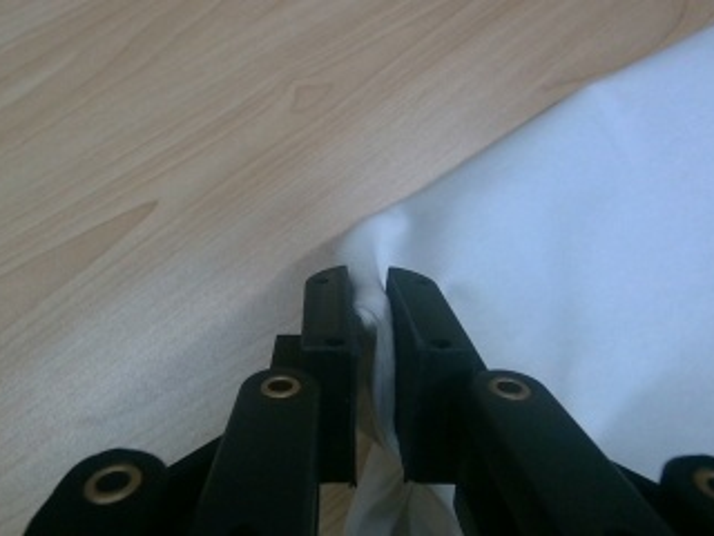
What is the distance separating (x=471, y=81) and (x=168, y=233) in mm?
135

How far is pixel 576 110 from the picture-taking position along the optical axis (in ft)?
0.652

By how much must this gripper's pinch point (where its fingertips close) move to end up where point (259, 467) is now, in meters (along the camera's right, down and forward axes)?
(-0.012, 0.016, -0.059)

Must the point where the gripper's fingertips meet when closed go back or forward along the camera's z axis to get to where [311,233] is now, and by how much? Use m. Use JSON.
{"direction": "forward", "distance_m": 0.054}

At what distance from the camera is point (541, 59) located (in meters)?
0.210

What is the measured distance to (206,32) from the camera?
201 mm

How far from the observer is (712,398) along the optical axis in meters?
0.153

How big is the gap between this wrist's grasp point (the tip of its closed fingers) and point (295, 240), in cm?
5.9

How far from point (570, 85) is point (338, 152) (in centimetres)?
10.2

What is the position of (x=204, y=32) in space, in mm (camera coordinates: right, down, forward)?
(-65, -101, 201)

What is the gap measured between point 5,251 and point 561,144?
0.205 meters

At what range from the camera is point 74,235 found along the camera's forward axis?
0.158 meters

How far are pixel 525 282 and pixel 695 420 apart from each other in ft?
0.200

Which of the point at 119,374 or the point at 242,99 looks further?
the point at 242,99

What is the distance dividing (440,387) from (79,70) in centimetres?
19.5

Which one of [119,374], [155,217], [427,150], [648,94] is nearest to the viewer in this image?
[119,374]

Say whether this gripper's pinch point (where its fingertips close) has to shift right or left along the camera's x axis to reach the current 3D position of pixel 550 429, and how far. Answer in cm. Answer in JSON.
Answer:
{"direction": "right", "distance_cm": 2.3}

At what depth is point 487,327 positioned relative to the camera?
6.23 inches

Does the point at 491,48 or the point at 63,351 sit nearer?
the point at 63,351

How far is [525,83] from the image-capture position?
203 mm

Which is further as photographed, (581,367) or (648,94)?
(648,94)

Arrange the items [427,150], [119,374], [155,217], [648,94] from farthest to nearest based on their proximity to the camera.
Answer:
1. [648,94]
2. [427,150]
3. [155,217]
4. [119,374]

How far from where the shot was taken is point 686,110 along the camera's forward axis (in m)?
0.205

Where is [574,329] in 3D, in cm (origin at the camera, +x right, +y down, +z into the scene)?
(7.1, 2.0, 16.4)

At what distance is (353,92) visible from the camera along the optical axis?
0.194 m

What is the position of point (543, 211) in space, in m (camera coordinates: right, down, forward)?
(0.067, -0.021, 0.180)

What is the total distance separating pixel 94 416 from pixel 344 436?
9.7cm
